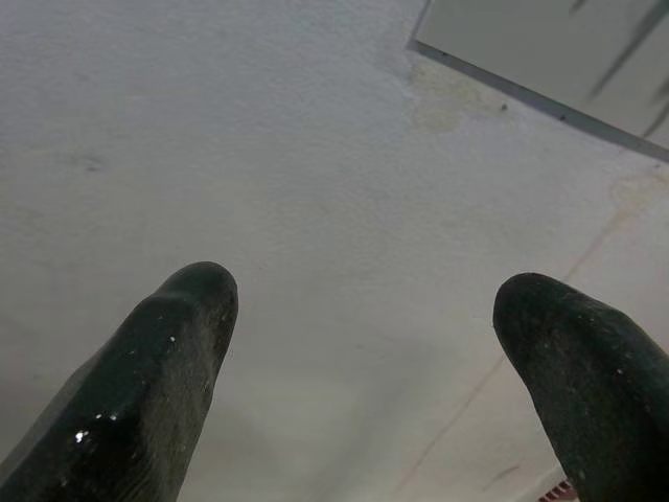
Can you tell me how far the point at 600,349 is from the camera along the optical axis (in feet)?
0.22

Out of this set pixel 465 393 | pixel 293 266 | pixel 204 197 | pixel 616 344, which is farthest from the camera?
pixel 465 393

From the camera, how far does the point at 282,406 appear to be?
53.0 cm

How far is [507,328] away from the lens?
0.10m

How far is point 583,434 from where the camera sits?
0.07 meters

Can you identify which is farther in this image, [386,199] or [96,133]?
[386,199]

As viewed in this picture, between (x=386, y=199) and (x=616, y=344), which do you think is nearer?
(x=616, y=344)

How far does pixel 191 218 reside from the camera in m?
0.36

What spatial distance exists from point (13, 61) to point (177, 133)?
0.11m

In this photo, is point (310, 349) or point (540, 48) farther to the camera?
point (310, 349)

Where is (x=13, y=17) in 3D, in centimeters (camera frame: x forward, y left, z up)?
(26.5, 20.4, 14.5)

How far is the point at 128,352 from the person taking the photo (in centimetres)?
6.2

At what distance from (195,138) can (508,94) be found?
246mm

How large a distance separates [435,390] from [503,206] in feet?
0.90

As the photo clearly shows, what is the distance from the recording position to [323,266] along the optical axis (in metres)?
0.41

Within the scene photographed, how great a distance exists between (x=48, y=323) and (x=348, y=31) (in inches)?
15.13

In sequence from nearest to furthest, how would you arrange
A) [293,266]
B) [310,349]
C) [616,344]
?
[616,344]
[293,266]
[310,349]

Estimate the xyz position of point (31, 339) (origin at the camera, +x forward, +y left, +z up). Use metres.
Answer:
(0.419, 0.306, -0.090)

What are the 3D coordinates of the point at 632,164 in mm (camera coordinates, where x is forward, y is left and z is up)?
(387, -269, 77)

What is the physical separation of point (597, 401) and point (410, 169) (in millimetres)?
310

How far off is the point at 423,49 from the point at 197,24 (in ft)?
0.52

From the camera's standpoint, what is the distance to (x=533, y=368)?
8.7 centimetres

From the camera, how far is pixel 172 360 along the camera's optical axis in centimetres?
6.4
